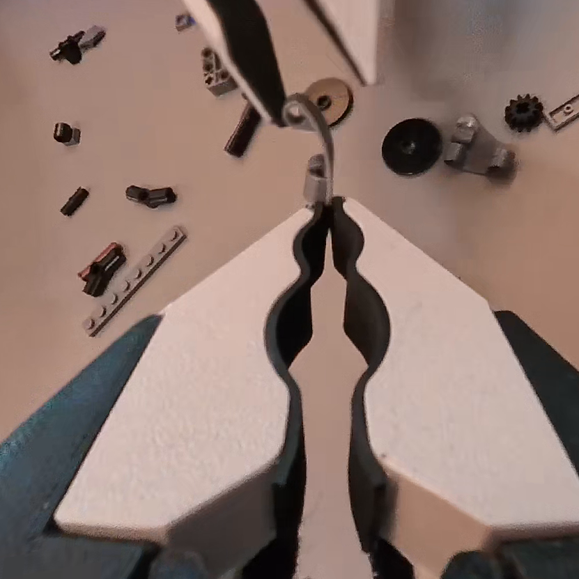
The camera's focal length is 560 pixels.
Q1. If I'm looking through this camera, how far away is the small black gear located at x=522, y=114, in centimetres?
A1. Its depth is about 19.2 centimetres.

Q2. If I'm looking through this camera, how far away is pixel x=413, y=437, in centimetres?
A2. Its depth is about 7.3 centimetres.

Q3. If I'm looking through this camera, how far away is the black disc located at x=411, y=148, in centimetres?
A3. Its depth is about 21.6 centimetres.

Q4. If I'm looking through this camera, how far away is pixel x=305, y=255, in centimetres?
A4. Its depth is about 11.8 centimetres.

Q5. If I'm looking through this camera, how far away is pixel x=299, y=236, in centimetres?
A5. Its depth is about 11.6 centimetres.

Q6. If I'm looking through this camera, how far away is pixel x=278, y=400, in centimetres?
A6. Its depth is about 8.0 centimetres.

